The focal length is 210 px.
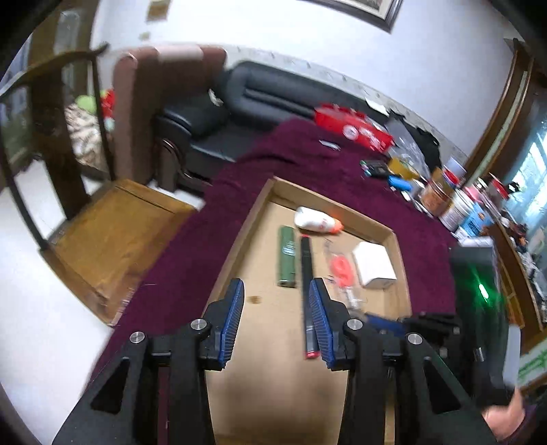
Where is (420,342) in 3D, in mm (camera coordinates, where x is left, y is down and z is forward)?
(-58, 45, 60)

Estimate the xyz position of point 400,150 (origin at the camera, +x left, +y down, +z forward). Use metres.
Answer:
(-0.842, -0.540, 1.150)

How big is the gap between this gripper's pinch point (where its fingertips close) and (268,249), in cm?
11.5

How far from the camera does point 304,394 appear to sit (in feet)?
0.476

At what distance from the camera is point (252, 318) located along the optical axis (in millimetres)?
184

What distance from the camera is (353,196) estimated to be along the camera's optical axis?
0.391 meters

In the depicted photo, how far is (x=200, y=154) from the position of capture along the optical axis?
1.044 meters

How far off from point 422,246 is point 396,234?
0.081 m

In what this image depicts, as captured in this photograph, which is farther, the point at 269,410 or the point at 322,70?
the point at 322,70

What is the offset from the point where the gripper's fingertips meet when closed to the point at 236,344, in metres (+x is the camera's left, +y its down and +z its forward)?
(0.033, 0.064, 0.033)

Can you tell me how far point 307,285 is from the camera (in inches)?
8.39

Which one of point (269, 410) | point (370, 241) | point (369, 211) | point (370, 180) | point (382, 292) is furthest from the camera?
point (370, 180)

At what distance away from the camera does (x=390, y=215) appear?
15.49 inches

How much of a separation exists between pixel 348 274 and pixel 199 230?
0.187 m

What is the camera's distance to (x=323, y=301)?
9.7 cm

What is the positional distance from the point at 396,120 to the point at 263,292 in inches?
62.85

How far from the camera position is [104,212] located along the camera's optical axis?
492 mm

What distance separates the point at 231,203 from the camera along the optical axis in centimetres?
27.4

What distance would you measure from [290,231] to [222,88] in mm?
1475

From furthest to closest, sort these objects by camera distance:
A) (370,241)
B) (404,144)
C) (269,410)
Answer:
(404,144), (370,241), (269,410)

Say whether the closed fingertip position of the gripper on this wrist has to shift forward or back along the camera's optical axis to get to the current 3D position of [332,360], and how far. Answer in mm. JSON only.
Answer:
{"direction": "back", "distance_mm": 66}

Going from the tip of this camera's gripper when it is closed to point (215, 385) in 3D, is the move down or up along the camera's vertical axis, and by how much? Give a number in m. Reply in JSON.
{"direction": "down", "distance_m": 0.091}

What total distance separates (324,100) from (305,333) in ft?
4.738

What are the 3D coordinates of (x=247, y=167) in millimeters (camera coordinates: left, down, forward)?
(45, -107, 339)

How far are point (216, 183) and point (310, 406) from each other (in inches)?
12.23

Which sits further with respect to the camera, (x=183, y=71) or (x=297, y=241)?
(x=183, y=71)
